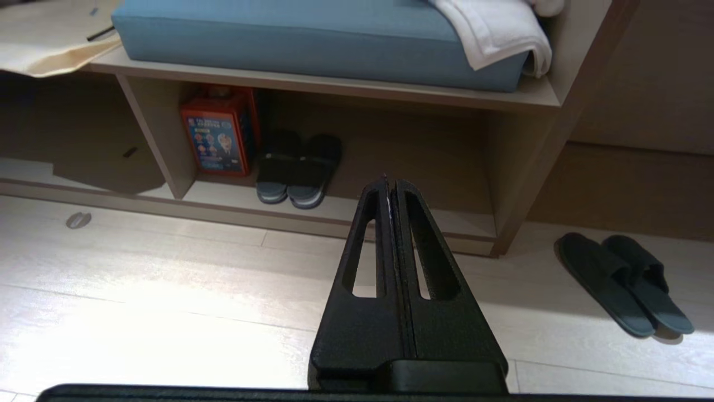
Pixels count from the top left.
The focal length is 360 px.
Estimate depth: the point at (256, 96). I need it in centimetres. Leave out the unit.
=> 99.9
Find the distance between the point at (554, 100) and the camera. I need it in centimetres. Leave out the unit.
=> 61.6
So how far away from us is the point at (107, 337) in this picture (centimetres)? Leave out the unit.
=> 74.7
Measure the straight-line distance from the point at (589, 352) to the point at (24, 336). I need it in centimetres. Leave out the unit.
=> 117.3
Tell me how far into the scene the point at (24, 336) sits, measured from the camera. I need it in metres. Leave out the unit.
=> 0.743
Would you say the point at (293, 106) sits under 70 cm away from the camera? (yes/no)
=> no
